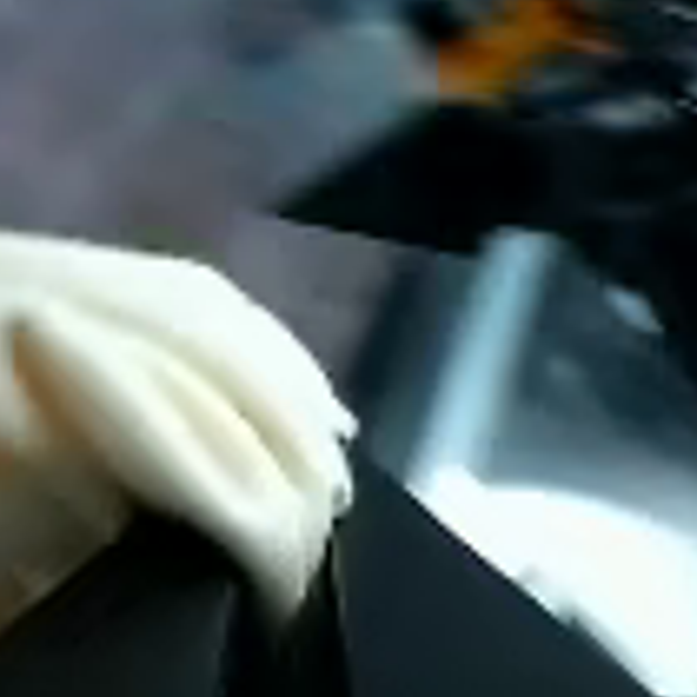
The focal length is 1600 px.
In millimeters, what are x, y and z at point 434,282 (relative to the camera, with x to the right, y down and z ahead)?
(57, -44, 1050)

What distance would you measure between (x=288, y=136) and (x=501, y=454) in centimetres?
23.8

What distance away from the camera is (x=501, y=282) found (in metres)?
1.11

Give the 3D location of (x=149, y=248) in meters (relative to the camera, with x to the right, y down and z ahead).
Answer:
(-0.104, -0.052, 0.828)

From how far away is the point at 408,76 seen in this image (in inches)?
44.75

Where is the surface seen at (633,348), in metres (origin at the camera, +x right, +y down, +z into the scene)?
(0.217, 0.000, 1.228)

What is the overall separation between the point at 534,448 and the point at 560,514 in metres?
0.04

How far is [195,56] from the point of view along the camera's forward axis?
3.073ft

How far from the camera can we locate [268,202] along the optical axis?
0.93 meters

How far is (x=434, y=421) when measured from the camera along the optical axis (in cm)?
96.4

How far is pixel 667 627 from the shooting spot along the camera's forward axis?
41.93 inches

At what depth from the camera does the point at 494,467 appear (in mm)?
990

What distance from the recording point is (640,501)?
3.680ft

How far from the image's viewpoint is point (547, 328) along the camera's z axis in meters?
1.13

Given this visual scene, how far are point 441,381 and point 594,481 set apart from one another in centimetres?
15.2

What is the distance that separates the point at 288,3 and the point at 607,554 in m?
0.42

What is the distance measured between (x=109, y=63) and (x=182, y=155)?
0.07 metres

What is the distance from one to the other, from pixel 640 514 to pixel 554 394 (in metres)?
0.10
